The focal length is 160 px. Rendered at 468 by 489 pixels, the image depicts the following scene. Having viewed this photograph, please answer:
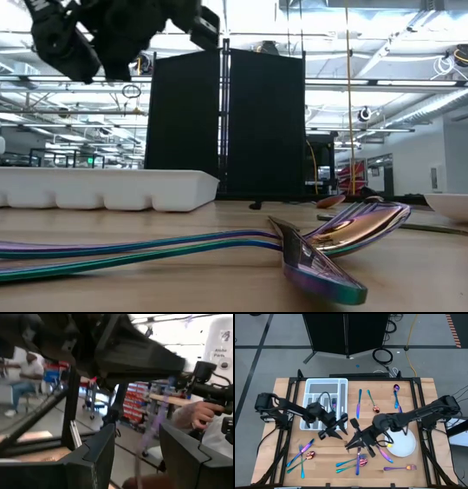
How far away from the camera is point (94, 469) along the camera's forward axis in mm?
55

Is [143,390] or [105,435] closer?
[105,435]

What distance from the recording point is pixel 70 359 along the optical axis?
0.16 m

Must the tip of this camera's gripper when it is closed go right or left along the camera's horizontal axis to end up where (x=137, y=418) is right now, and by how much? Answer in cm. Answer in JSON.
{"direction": "right", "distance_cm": 49.3}

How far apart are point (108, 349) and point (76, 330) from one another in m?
0.03

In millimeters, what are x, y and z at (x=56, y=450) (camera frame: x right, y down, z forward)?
(-218, 178, 581)

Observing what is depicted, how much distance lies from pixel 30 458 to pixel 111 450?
20.41 inches

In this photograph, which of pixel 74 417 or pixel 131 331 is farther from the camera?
pixel 74 417

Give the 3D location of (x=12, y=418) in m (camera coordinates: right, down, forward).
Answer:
(-1.902, 0.316, 2.940)

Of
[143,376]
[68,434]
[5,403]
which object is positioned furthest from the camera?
[5,403]

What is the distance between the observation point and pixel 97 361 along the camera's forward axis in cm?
13.8

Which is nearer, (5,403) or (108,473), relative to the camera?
(108,473)

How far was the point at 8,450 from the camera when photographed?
1.653 feet

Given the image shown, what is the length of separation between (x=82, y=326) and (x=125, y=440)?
2.91 m

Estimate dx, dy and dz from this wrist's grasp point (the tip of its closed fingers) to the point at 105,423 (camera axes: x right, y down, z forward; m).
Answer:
(-0.071, 0.090, 0.680)

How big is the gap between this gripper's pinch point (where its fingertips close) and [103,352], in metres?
0.07

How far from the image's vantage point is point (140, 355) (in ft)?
0.46

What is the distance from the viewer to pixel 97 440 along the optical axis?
0.08m

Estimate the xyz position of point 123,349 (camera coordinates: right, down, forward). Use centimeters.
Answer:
(0.6, -4.6, 14.0)

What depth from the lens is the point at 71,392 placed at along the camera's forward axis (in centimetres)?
58.6

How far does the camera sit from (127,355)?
0.457 feet

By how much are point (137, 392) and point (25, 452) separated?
3408 mm

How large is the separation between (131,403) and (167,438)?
12.584 ft

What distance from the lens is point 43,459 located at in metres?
0.52

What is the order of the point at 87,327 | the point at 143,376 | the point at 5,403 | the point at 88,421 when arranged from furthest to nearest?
the point at 88,421, the point at 5,403, the point at 143,376, the point at 87,327

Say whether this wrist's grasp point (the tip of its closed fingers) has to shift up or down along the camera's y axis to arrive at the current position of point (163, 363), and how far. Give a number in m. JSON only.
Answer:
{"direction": "up", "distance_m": 0.055}

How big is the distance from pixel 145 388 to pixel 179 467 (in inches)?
143.34
